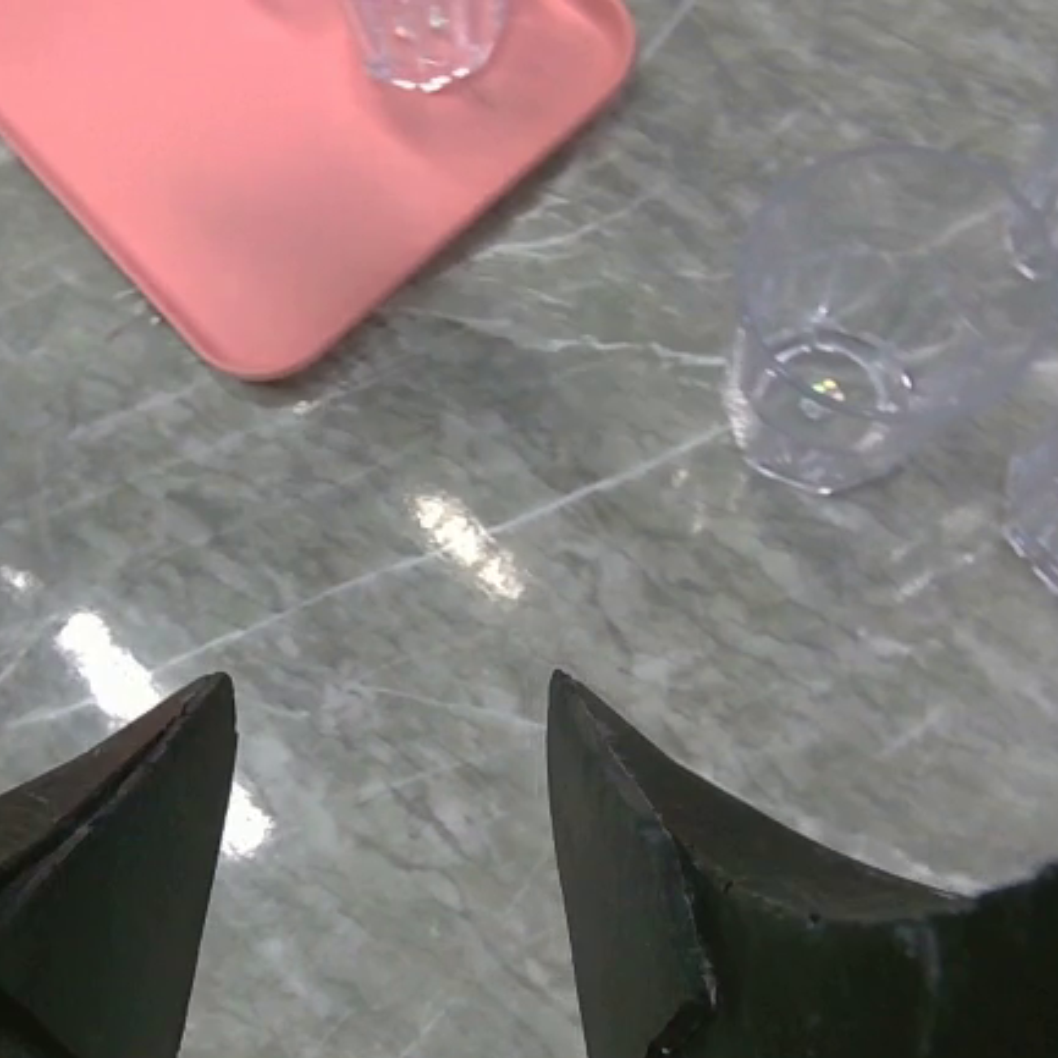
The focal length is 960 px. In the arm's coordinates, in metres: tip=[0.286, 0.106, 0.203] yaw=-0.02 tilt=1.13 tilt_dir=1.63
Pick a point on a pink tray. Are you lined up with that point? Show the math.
Pink tray: pixel (267, 189)
Going straight down, the gripper lands at: (499, 770)
Offset right in the image: about -0.094 m
Offset up in the image: about 0.239 m
Image right, in the arm's axes = (cos(yaw), sin(yaw)) = (cos(-0.02), sin(-0.02)) = (1.000, -0.020)
Image up, in the arm's axes = (-sin(yaw), cos(yaw)) = (0.020, 1.000)
Move = offset right * image right + offset up * image up = -0.094 * (1.000, -0.020) + 0.239 * (0.020, 1.000) = (-0.089, 0.241) m
Target = tip + move = (0.286, 0.106) + (-0.089, 0.241) = (0.197, 0.347) m
Distance to move = sqrt((-0.089)^2 + 0.241^2) = 0.257 m
Lined up (within 0.02 m)? 0.257 >= 0.02, so no
